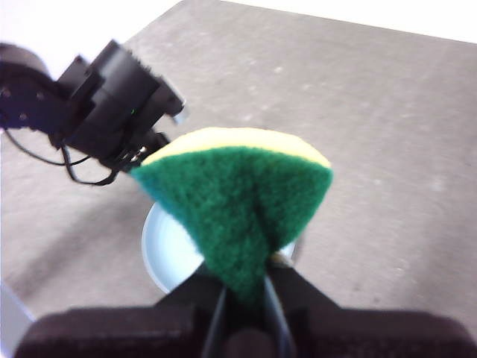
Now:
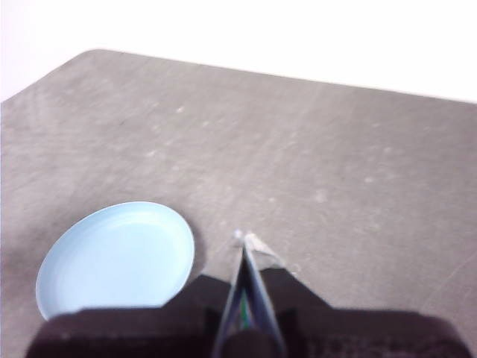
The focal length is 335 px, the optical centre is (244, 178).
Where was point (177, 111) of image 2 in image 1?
[275, 71]
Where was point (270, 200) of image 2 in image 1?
[377, 182]
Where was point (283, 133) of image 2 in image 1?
[396, 103]
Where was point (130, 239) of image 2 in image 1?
hidden
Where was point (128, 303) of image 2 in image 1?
hidden
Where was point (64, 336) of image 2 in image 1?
on the gripper
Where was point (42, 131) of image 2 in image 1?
hidden
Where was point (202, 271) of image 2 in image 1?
[297, 251]
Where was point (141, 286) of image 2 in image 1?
hidden
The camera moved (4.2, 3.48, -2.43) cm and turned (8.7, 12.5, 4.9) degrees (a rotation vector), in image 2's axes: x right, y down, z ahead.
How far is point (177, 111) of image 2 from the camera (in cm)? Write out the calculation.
Match in image 1: (275, 71)
Lens distortion: small
Corrected for the turn = (275, 71) rotated by (-8.7, -12.5, -4.9) degrees = (195, 125)
Shift in x = 195 - 177 = 18 px
Pixels from centre = 195 - 244 = -49 px
Depth = (focal length * move right - pixels from centre * move ahead) / shift = (335 * 4.2 - (-49) * (-2.43)) / 18 = (1407 - 119.07) / 18 = 1287.93 / 18 = 71.6 cm
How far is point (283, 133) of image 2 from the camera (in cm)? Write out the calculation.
Match in image 1: (396, 103)
Lens distortion: small
Corrected for the turn = (396, 103) rotated by (-8.7, -12.5, -4.9) degrees = (308, 150)
Shift in x = 308 - 283 = 25 px
Pixels from centre = 308 - 244 = 64 px
Depth = (focal length * move right - pixels from centre * move ahead) / shift = (335 * 4.2 - 64 * (-2.43)) / 25 = (1407 - (-155.52)) / 25 = 1562.52 / 25 = 62.5 cm
